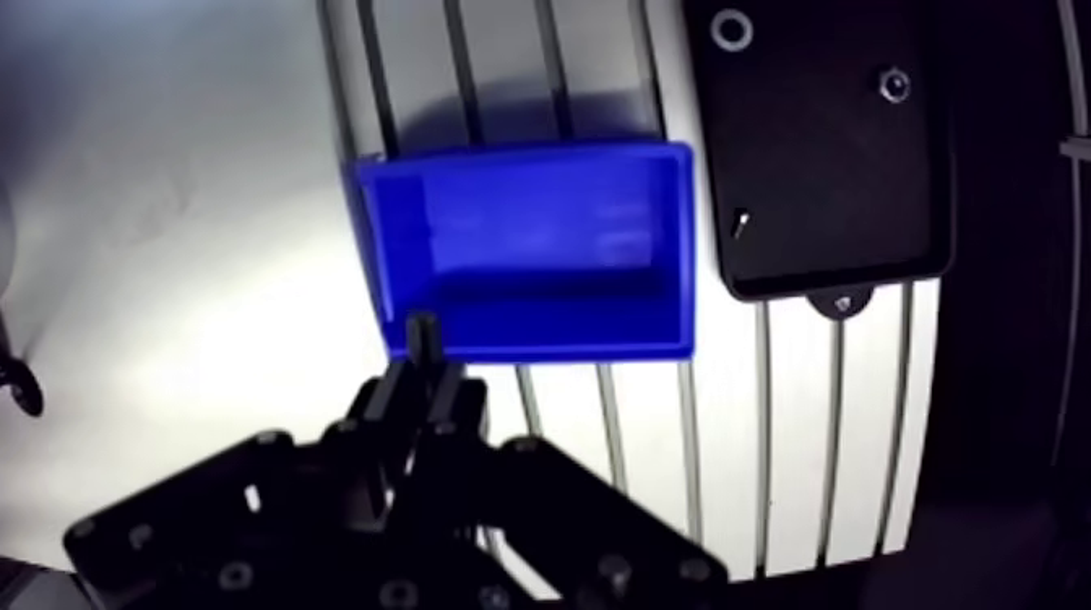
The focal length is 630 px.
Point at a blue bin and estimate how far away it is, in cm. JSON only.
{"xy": [528, 242], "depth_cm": 35.4}
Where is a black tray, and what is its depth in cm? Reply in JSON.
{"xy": [827, 151], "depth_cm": 31.4}
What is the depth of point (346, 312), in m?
0.373
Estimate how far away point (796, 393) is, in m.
0.372
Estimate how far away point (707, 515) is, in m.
0.412
